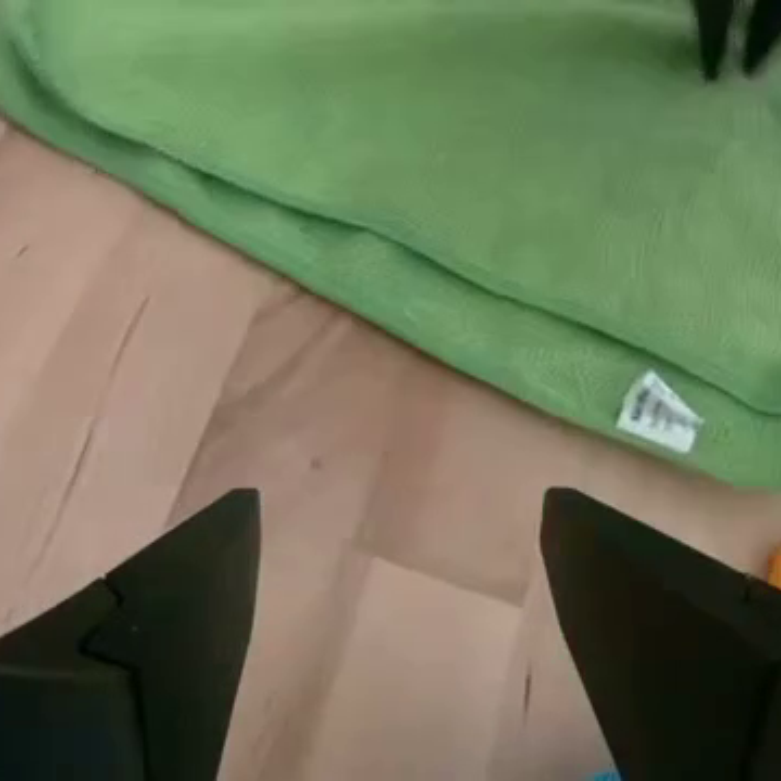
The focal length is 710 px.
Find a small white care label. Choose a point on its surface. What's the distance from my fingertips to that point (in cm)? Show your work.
Where the fingertips would meet: pixel (413, 514), depth ≈ 10.9 cm
Small white care label: pixel (658, 419), depth ≈ 20.5 cm
Ahead = object depth - fingertip depth = 20.5 - 10.9 = 9.6 cm
Right of the fingertips ≈ 8.1 cm
Down from the fingertips ≈ -1.1 cm
Distance = √(ahead² + right² + down²) = √(9.6² + 8.1² + (-1.1)²) = 12.6 cm
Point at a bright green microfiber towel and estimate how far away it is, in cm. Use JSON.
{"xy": [599, 220], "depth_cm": 23.2}
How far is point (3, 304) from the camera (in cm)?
19.0
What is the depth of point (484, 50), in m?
0.253
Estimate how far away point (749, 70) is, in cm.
25.5
